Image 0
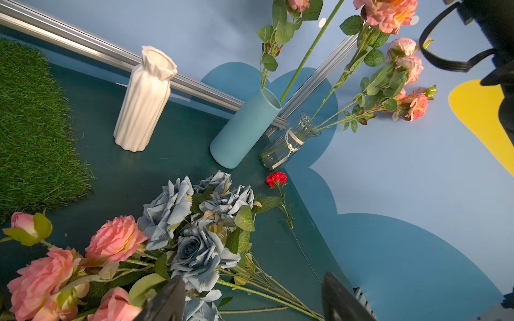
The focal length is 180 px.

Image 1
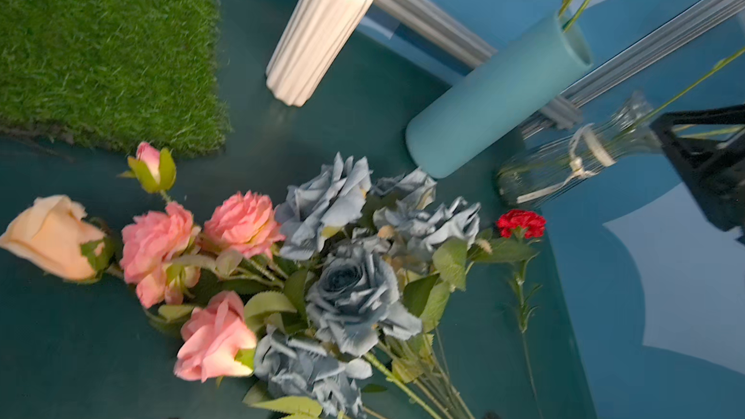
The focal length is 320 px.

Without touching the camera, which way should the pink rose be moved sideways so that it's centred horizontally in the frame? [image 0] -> Right.
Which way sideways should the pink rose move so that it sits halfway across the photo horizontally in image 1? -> Right.
